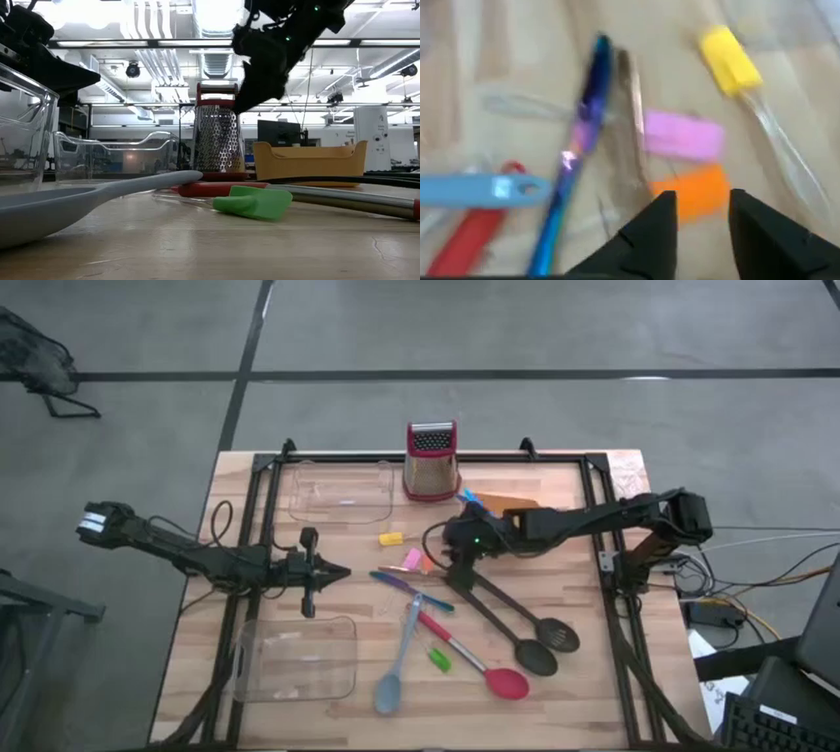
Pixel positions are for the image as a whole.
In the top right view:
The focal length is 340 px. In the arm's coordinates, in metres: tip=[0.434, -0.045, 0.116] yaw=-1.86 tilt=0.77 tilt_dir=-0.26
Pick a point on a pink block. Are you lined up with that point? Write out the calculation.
Pink block: at (682, 136)
Going straight down, the gripper lands at: (699, 258)
Error right in the picture ≈ -0.011 m
Error up in the picture ≈ 0.087 m
Picture right, in the arm's axes = (cos(yaw), sin(yaw)) = (cos(-1.86), sin(-1.86)) = (-0.285, -0.958)
Picture up, in the arm's axes = (-sin(yaw), cos(yaw)) = (0.958, -0.285)
Move = error right × picture right + error up × picture up = -0.011 × (-0.285, -0.958) + 0.087 × (0.958, -0.285) = (0.086, -0.014) m
Target = tip + move = (0.434, -0.045) + (0.086, -0.014) = (0.520, -0.059) m
Length of the move = √(0.086² + (-0.014)²) = 0.087 m
Lined up (within 0.02 m)? 0.087 ≥ 0.02, so no
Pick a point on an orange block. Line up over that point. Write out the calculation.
Orange block: at (696, 191)
Going straight down, the gripper lands at: (699, 258)
Error right in the picture ≈ -0.002 m
Error up in the picture ≈ 0.046 m
Picture right, in the arm's axes = (cos(yaw), sin(yaw)) = (cos(-1.86), sin(-1.86)) = (-0.285, -0.958)
Picture up, in the arm's axes = (-sin(yaw), cos(yaw)) = (0.958, -0.285)
Move = error right × picture right + error up × picture up = -0.002 × (-0.285, -0.958) + 0.046 × (0.958, -0.285) = (0.045, -0.011) m
Target = tip + move = (0.434, -0.045) + (0.045, -0.011) = (0.479, -0.056) m
Length of the move = √(0.045² + (-0.011)²) = 0.046 m
Lined up before the move (within 0.02 m)? 0.046 ≥ 0.02, so no
